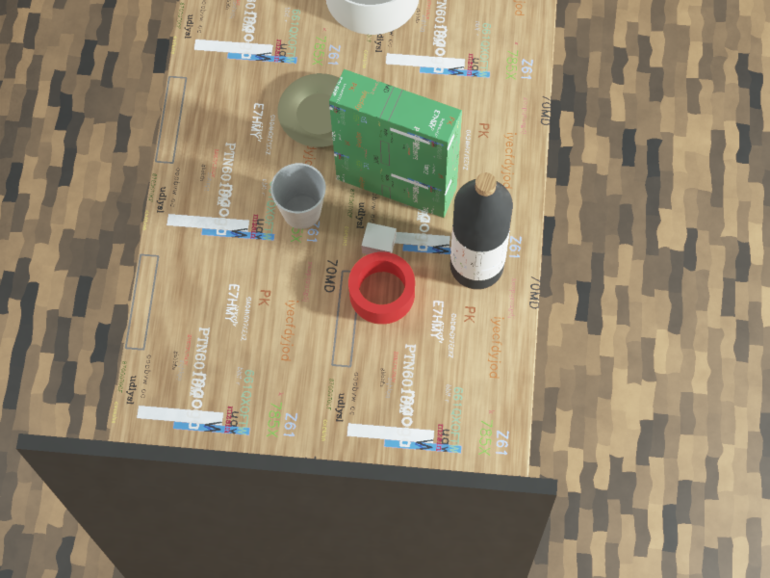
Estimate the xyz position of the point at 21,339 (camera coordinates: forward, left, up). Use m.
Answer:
(3.372, 0.779, -0.108)

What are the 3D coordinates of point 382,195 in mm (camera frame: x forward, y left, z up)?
(2603, 4, 155)

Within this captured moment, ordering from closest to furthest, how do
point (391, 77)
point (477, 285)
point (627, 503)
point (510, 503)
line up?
1. point (510, 503)
2. point (477, 285)
3. point (391, 77)
4. point (627, 503)

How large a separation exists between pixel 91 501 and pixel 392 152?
0.702 metres

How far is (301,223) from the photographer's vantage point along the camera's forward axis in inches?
100.49

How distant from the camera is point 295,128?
2.643m

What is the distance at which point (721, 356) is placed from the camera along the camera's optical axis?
333.7cm

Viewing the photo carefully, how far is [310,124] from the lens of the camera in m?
2.653

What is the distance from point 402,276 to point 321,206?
6.98 inches

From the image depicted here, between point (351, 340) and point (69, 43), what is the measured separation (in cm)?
146.4

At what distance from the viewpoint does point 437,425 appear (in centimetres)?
246.1

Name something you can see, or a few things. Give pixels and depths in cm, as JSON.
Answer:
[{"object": "bottle", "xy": [480, 231], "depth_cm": 232.8}]

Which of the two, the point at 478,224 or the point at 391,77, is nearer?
the point at 478,224

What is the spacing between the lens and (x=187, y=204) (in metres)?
2.606

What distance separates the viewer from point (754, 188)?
3.481 metres

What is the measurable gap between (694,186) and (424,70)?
39.92 inches

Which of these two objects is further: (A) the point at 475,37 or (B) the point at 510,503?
(A) the point at 475,37

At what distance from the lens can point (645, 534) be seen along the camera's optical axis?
3.199 m
